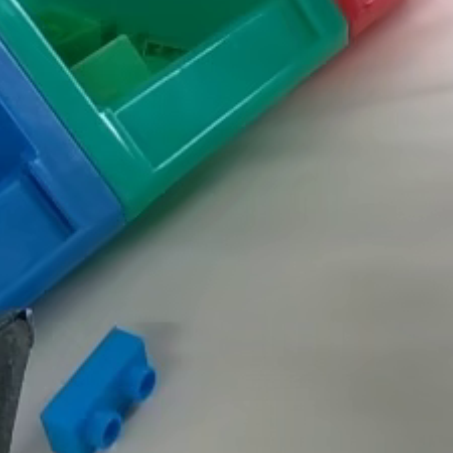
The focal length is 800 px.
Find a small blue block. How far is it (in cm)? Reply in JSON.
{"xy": [113, 381], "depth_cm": 19.1}
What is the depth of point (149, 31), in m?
0.322
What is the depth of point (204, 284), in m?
0.232
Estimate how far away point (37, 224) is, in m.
0.193
